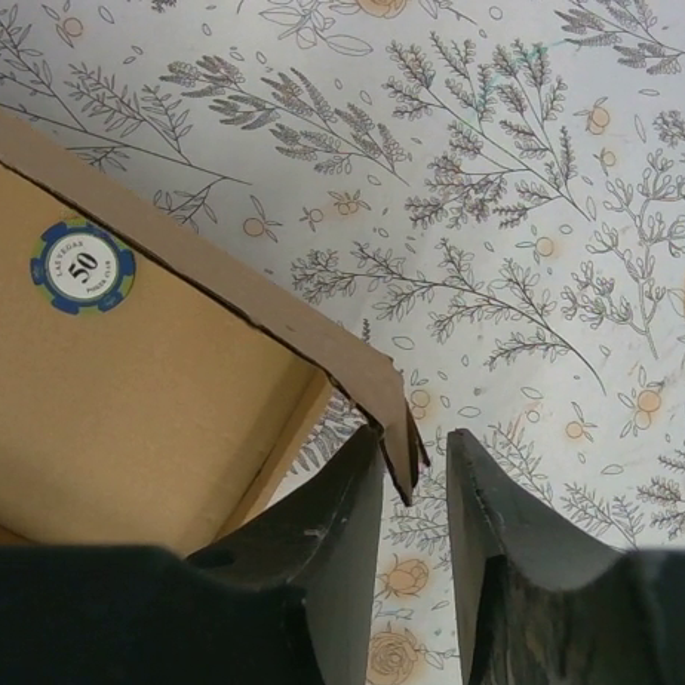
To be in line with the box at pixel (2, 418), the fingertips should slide 0.169 m left.
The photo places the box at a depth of 0.261 m.
